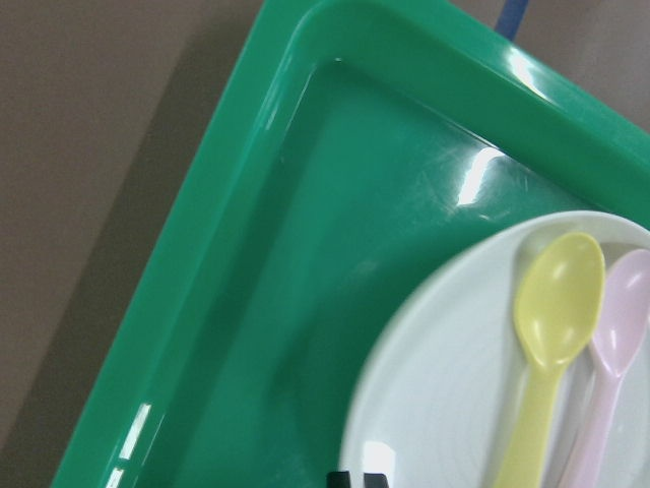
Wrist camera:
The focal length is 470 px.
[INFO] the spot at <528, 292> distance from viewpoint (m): 0.178
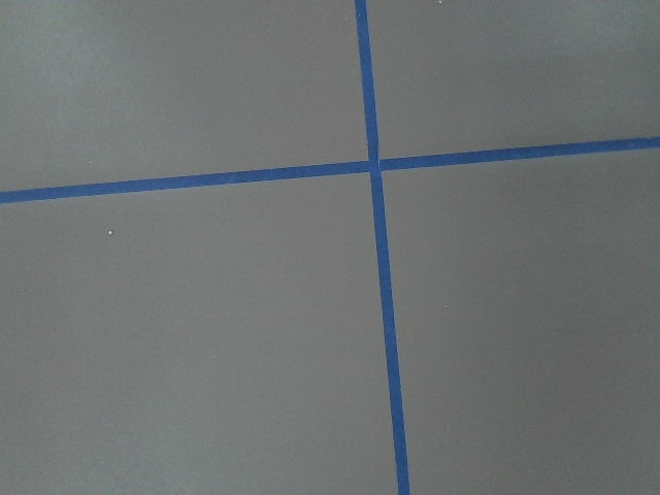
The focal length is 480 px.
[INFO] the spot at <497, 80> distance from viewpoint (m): 0.418
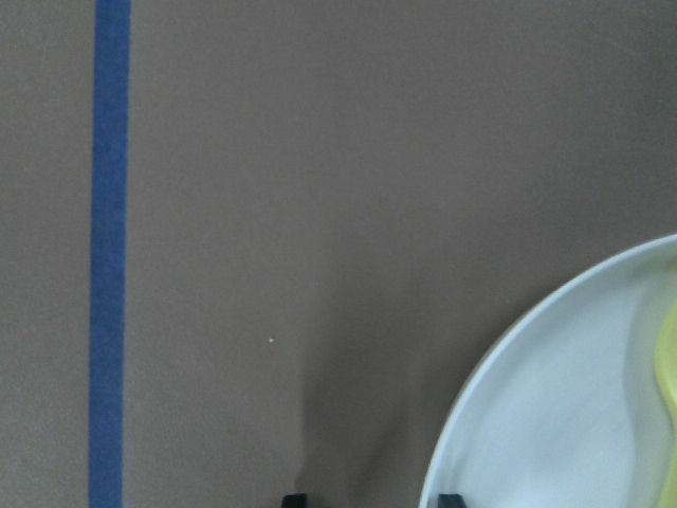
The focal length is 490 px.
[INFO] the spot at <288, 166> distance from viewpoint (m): 0.154
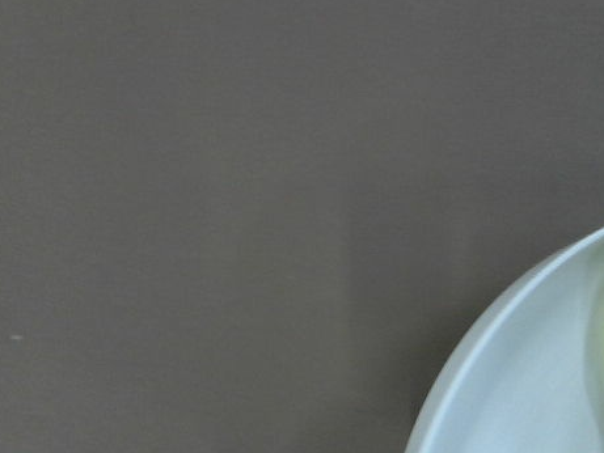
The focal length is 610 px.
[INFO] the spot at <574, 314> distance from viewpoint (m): 0.172
